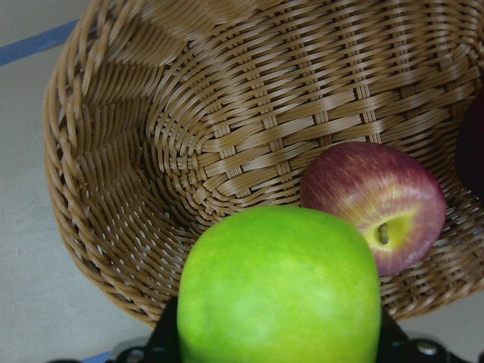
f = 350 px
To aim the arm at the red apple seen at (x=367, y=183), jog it 55 millimeters to the right and 53 millimeters up.
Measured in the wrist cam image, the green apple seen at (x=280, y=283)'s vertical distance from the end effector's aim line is 32 millimeters up.
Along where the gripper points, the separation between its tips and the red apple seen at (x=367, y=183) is 37 millimeters.
